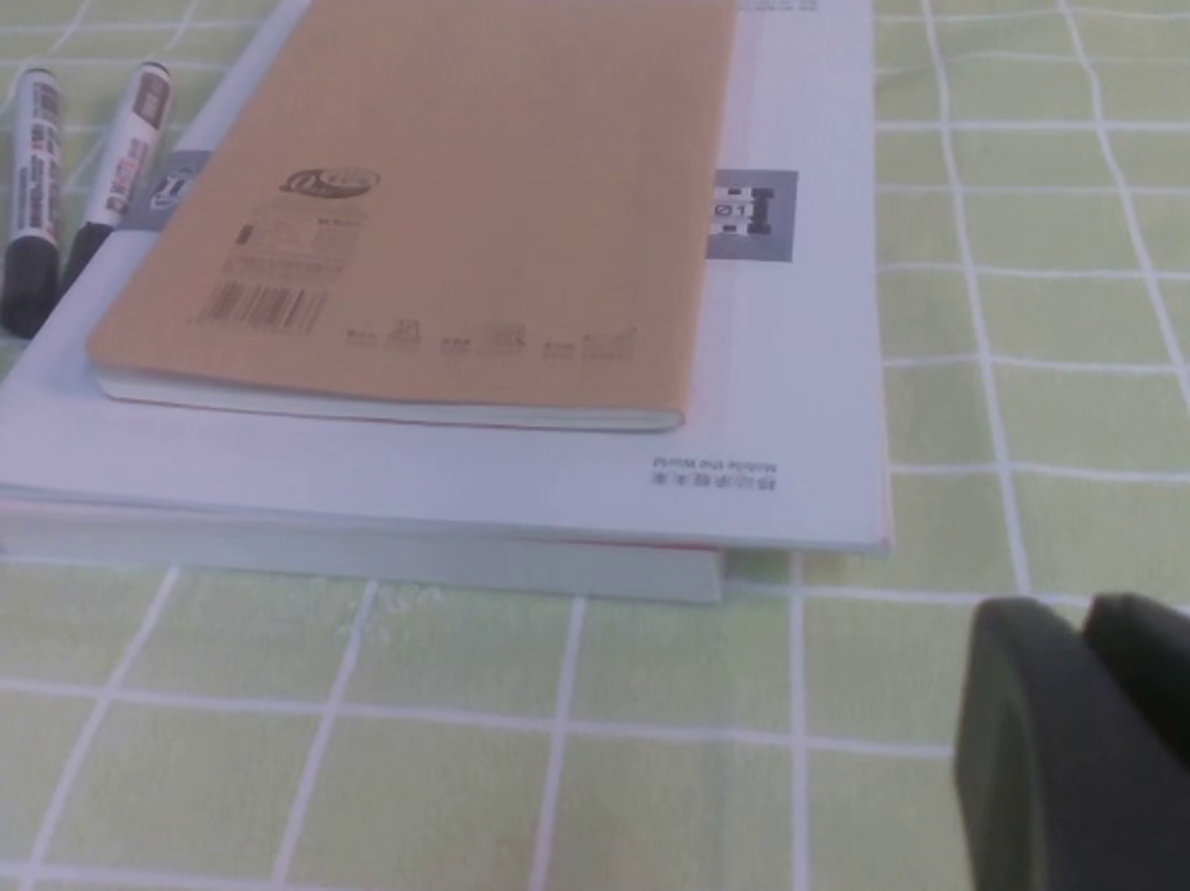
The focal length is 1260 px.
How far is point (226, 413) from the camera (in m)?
0.30
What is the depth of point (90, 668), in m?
0.27
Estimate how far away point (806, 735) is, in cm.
25.0
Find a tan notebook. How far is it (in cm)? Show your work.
Pixel: (446, 224)
Endpoints: (192, 187), (710, 213)
Apparent span = √((710 − 192)² + (213 − 187)²) = 519 px
Actual span ≈ 14.3 cm
Distance = focal length × actual span ÷ apparent span = 1260 × 14.3 ÷ 519 = 34.7 cm
